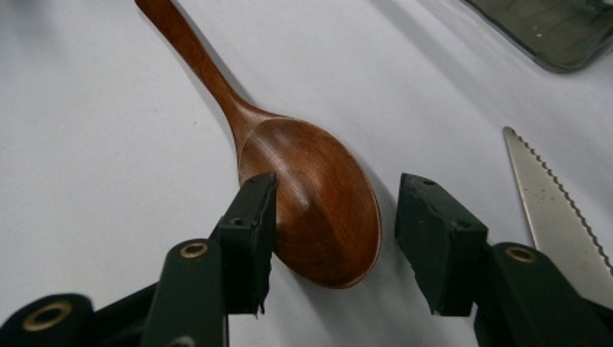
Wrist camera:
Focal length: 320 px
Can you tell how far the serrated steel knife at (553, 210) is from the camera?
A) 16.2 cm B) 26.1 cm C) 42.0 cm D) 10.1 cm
D) 10.1 cm
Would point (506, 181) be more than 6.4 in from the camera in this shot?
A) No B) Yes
A) No
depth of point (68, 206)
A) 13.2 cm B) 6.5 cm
A) 13.2 cm
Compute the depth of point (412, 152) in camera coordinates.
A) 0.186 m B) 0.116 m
B) 0.116 m
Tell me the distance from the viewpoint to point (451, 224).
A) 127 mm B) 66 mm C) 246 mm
B) 66 mm
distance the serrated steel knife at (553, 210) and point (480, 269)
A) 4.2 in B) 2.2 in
B) 2.2 in
